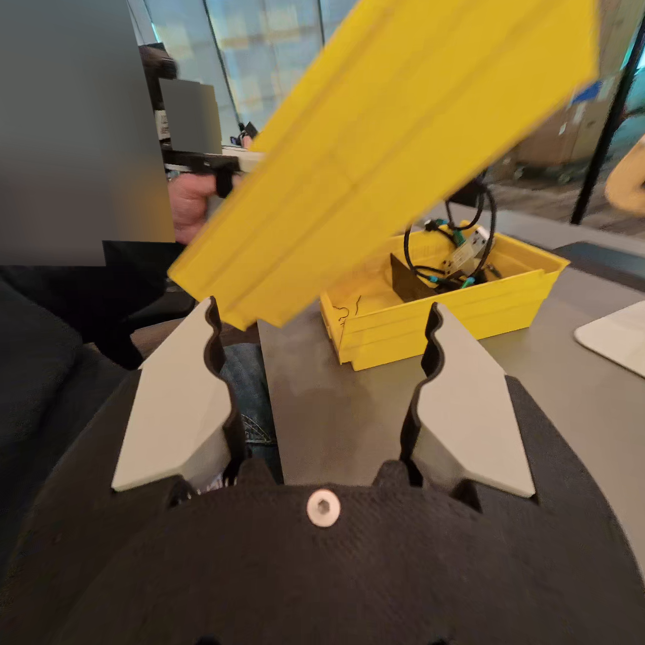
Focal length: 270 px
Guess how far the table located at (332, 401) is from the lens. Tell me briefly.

34.7 cm or so.

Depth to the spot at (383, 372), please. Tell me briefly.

Depth: 37.1 cm.

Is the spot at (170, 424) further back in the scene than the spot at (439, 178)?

no

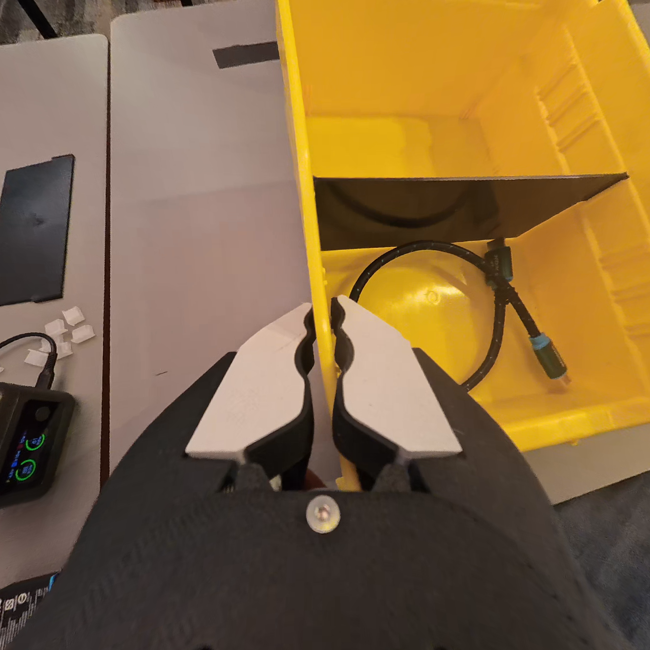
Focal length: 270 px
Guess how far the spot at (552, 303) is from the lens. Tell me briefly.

20.9 cm or so.

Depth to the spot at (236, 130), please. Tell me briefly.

Depth: 32.8 cm.

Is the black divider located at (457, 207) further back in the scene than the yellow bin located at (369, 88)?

no

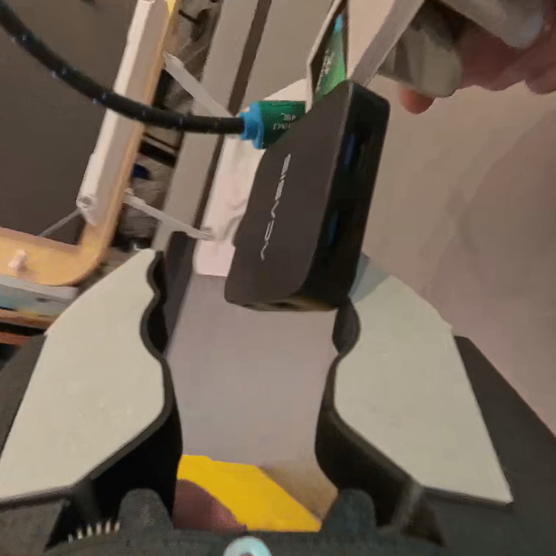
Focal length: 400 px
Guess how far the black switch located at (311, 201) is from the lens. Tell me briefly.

10.6 cm or so.

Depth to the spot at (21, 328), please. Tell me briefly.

Depth: 174.6 cm.

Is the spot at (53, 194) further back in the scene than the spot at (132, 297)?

yes

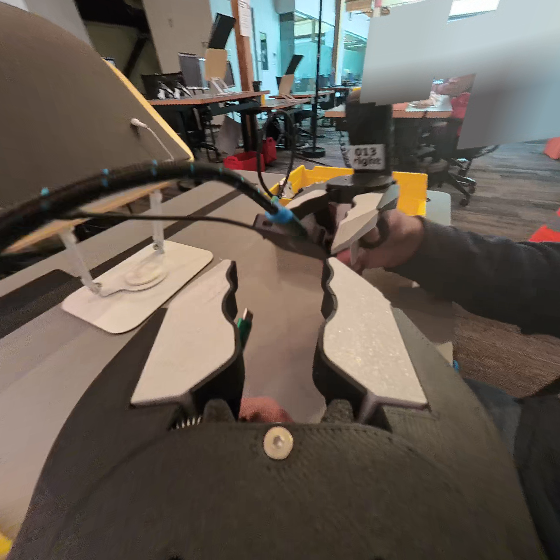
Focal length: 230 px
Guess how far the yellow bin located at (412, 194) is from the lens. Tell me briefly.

51.6 cm or so.

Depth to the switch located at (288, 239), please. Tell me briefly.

Depth: 17.4 cm.

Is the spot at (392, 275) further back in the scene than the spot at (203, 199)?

no

